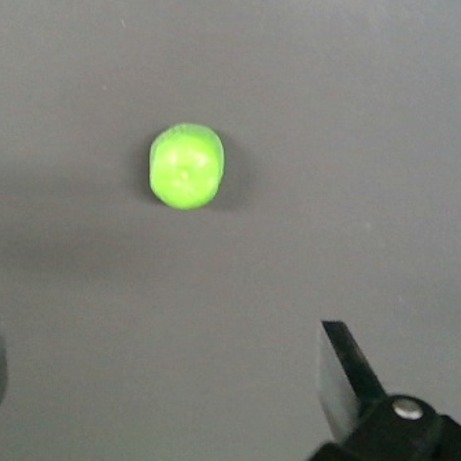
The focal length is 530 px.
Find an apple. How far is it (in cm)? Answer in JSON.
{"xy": [185, 166], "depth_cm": 44.5}
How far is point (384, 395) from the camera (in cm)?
11.4
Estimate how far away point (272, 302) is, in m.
0.54
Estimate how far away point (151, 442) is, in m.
0.58
